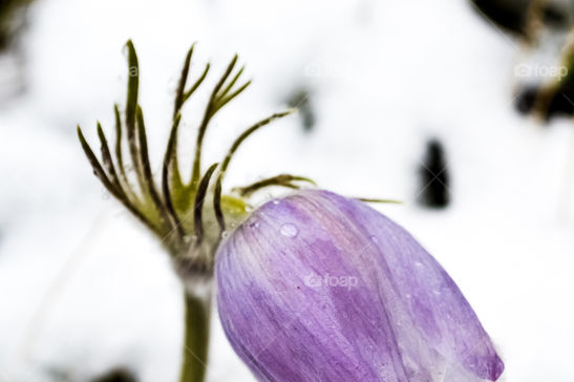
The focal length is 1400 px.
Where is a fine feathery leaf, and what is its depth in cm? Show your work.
Location: (167, 173)
Endpoints: (177, 112), (177, 233)
Apparent size = 233 − 112 = 121 px
True size ≈ 1.9 cm
Depth = focal length × true size ÷ apparent size = 1400 × 1.9 ÷ 121 = 22.0 cm
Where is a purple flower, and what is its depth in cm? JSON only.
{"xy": [352, 324], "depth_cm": 21.1}
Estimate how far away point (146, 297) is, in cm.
32.1
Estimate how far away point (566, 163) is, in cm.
32.6
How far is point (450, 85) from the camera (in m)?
0.340
